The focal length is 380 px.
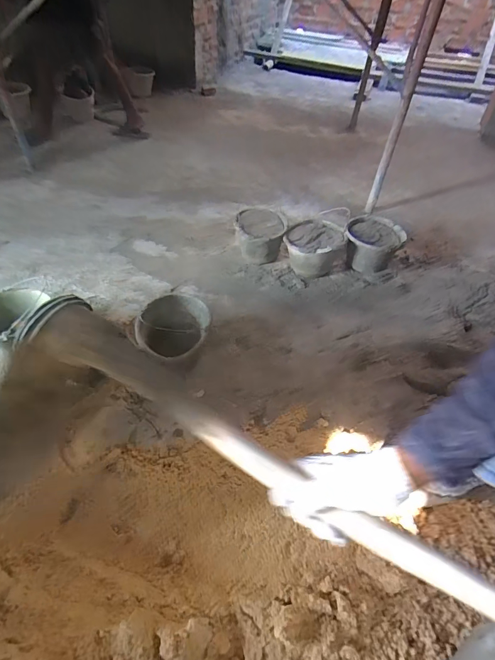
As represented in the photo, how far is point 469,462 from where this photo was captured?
1.299 feet

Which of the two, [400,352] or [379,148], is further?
[379,148]

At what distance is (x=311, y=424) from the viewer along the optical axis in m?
1.11

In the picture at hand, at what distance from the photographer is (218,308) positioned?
4.697 feet

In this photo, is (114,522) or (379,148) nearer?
(114,522)

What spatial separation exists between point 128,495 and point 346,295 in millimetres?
1059

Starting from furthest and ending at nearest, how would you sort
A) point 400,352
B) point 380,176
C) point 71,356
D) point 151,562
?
1. point 380,176
2. point 400,352
3. point 151,562
4. point 71,356

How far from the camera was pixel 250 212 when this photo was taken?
164.2 centimetres

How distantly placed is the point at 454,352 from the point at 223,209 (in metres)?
1.25

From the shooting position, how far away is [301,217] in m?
2.00

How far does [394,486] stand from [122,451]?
2.659ft

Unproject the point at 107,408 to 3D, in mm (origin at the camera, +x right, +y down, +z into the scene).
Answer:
(-414, 233, 1113)

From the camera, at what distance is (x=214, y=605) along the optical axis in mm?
717

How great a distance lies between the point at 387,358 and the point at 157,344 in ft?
2.58

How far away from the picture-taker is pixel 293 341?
1350mm

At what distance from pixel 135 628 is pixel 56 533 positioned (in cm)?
34.2

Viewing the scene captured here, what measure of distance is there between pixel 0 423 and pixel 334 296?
3.912 feet

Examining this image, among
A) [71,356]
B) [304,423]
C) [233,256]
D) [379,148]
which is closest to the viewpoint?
[71,356]

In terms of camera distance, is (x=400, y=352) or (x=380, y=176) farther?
(x=380, y=176)

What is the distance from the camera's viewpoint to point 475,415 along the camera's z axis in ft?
1.28

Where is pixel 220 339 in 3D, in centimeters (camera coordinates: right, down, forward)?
(-9.7, 3.2, 133.7)

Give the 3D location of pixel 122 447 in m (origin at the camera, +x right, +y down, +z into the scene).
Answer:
(-0.340, 0.322, 1.027)

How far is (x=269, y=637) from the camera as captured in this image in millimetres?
691
